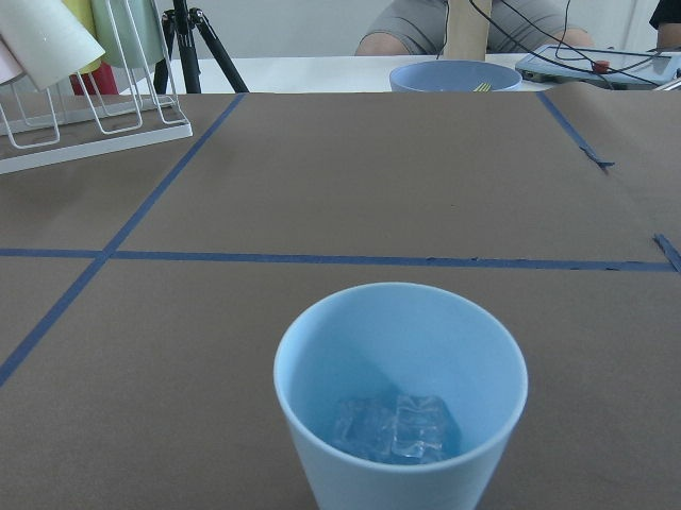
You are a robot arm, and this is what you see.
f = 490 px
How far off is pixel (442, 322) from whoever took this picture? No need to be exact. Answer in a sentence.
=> The depth of pixel (442, 322) is 18 centimetres.
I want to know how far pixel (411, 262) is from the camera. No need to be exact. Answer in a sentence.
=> Measured from the camera, pixel (411, 262) is 34 centimetres away.
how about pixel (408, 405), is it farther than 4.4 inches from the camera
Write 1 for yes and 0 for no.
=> 1
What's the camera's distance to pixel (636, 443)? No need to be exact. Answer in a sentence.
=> Measured from the camera, pixel (636, 443) is 22 centimetres away.
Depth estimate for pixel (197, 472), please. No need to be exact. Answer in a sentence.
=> Pixel (197, 472) appears at a camera distance of 22 centimetres.
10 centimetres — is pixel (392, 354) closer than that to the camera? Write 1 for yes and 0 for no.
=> 0
